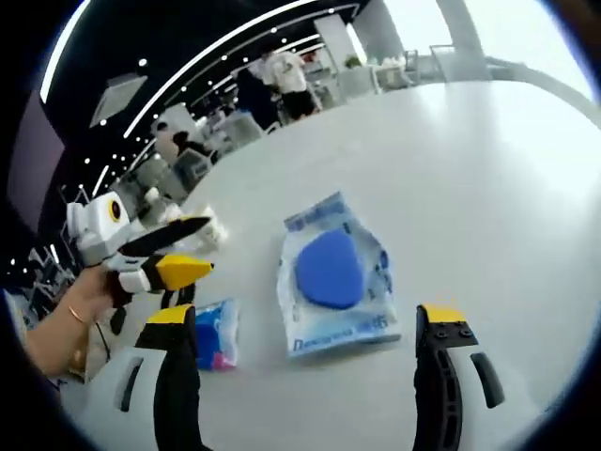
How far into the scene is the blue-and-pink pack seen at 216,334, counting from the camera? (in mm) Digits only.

198

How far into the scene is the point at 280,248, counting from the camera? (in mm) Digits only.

301

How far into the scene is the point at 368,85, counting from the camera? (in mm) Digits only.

1637

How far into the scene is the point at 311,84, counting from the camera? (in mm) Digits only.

2361

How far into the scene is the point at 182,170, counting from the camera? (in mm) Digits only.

2656

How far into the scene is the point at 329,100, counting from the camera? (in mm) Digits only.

2493

